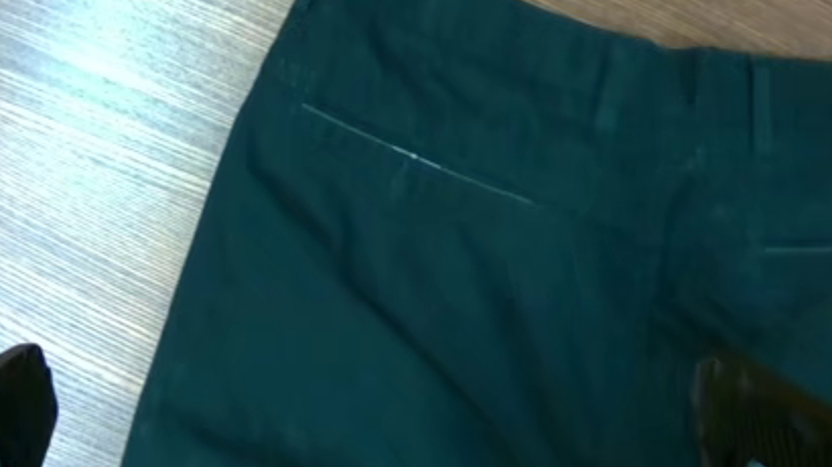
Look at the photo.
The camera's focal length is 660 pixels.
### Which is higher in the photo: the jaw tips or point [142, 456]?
In the photo, the jaw tips appear higher than point [142, 456].

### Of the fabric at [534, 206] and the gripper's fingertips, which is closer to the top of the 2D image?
The fabric at [534, 206] is nearer the top of the 2D image than the gripper's fingertips.

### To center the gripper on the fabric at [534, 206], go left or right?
I'm going with right.

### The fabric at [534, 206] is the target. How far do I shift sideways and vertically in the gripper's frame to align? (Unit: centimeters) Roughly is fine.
Shift 8 centimeters right and 10 centimeters down.

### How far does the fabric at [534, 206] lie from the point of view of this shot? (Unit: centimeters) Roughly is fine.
Somewhere near 34 centimeters.

